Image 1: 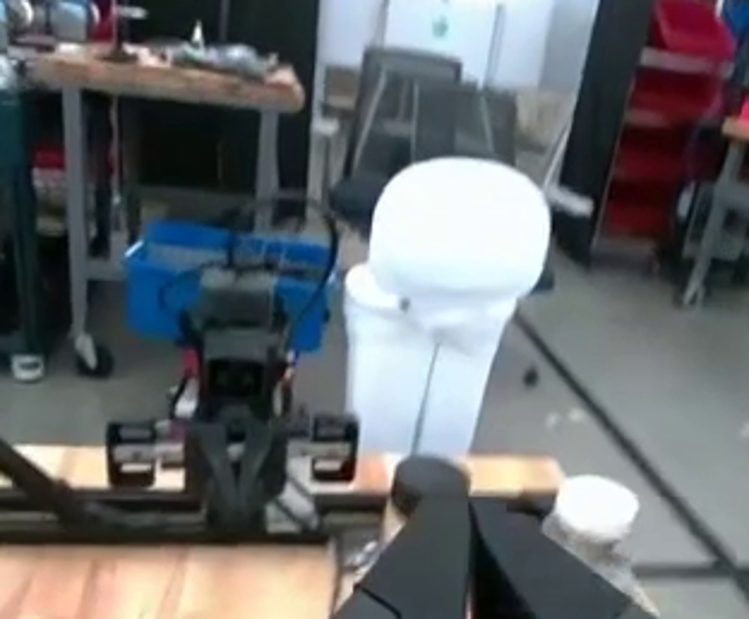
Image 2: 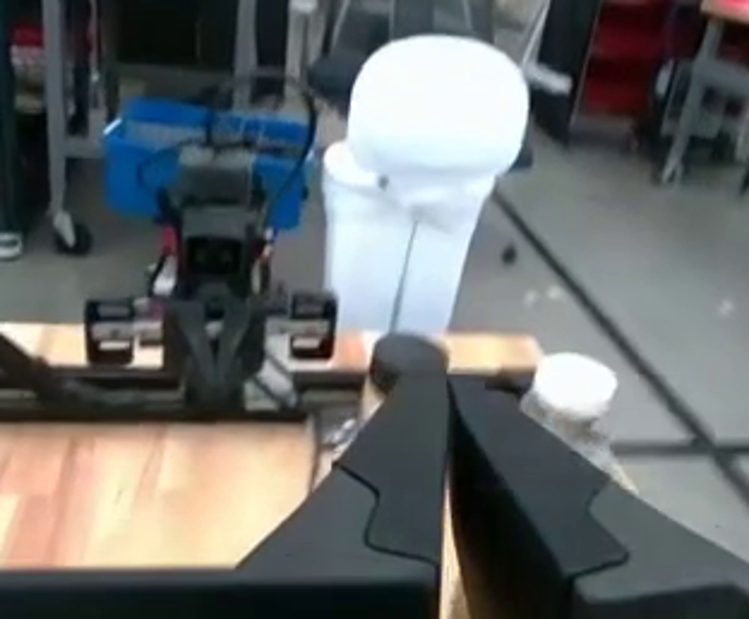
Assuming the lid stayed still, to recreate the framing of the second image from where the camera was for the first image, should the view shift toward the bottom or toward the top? Toward the bottom
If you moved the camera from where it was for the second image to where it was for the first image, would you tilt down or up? Up
